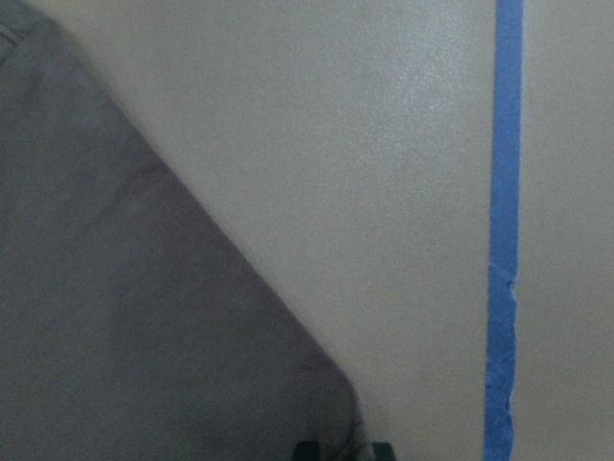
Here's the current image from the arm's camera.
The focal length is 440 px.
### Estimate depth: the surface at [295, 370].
approximately 15.7 cm

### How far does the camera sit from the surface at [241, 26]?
approximately 17.7 cm

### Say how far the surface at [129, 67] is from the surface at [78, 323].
approximately 10.1 cm

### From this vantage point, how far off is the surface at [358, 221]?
approximately 16.5 cm

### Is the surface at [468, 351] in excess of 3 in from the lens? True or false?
true

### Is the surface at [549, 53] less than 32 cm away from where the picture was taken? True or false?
true

